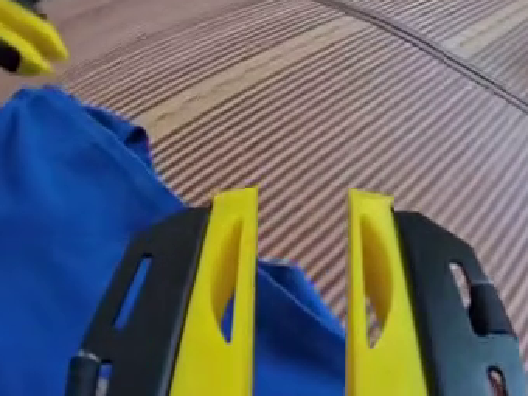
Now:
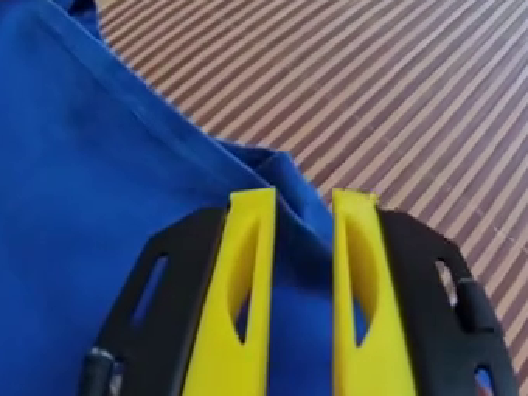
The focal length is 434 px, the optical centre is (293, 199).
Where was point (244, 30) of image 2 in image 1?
[268, 170]
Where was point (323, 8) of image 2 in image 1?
[329, 154]
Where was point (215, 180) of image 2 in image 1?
hidden
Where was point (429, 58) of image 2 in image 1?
[409, 196]
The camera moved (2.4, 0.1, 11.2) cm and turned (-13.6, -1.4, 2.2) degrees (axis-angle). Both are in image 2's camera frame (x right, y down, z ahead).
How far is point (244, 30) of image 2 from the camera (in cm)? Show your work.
In image 1: (268, 170)
Lens distortion: too large to triangulate
Depth: about 37.3 cm
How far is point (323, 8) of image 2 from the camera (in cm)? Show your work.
In image 1: (329, 154)
Lens distortion: too large to triangulate
Depth: about 38.6 cm
